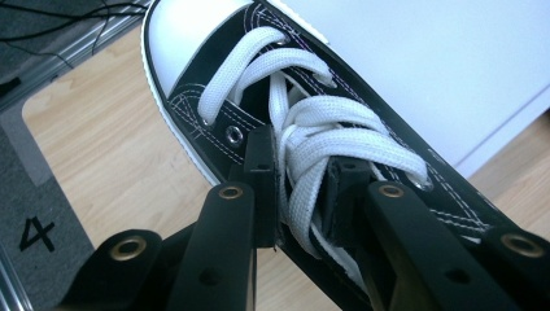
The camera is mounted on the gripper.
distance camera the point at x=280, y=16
4.7 in.
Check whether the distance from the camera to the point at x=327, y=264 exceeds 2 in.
Yes.
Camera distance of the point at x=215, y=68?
4.9 in.
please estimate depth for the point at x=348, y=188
3.3 in.
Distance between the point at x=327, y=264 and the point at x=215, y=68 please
3.7 in.
